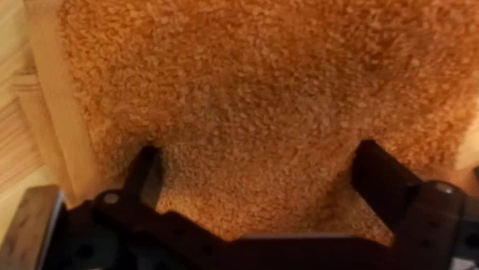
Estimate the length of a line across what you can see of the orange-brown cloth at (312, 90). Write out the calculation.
Physical size ≈ 15.3 cm
Opposite edges: (75, 90), (478, 90)
Size in the image = 478 − 75 = 403 px
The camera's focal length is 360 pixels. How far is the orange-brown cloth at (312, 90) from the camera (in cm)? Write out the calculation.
Depth = focal length × physical size / size in the image = 360 × 15.3 / 403 = 13.7 cm
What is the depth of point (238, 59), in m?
0.13
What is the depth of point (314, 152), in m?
0.15
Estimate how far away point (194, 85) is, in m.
0.14
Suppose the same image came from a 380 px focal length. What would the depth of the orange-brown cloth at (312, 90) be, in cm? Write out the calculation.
Depth = focal length × physical size / size in the image = 380 × 15.3 / 403 = 14.4 cm
